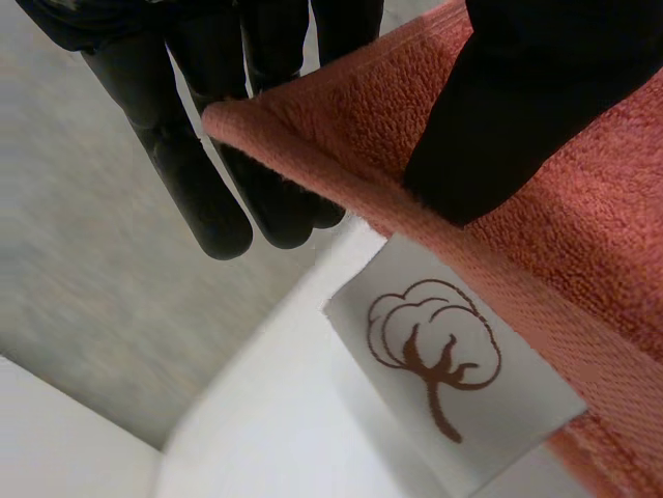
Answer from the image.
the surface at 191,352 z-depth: 0.55 metres
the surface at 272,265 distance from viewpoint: 0.57 metres
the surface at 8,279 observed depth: 0.48 metres
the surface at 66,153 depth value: 0.48 metres
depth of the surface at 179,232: 0.53 metres
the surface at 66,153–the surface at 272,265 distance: 0.29 metres
